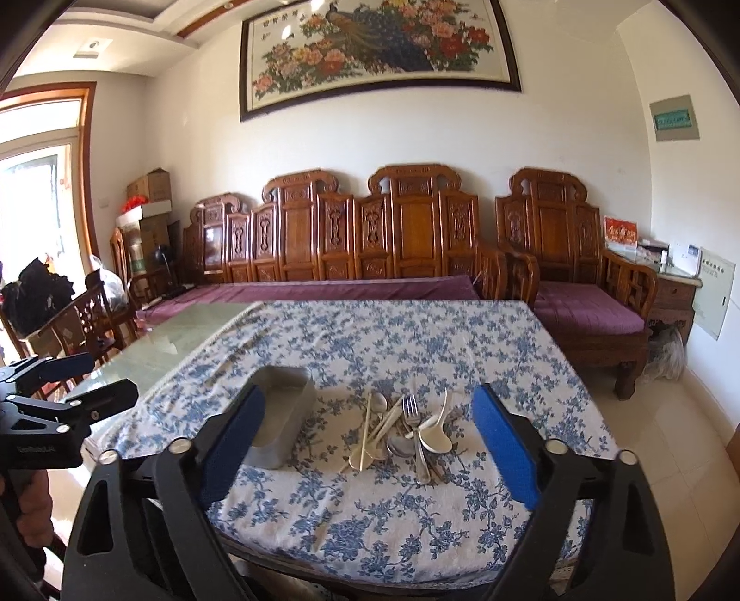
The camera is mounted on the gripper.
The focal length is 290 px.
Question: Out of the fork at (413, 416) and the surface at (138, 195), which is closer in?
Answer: Going with the fork at (413, 416).

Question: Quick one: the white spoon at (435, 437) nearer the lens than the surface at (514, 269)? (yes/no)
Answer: yes

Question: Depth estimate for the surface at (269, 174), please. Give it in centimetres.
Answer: It's about 165.7 centimetres away.

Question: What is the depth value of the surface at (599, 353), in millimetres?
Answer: Close to 890 millimetres.

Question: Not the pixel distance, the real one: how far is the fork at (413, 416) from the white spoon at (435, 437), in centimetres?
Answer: roughly 7.1 centimetres

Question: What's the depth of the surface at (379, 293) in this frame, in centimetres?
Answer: Close to 139.3 centimetres.

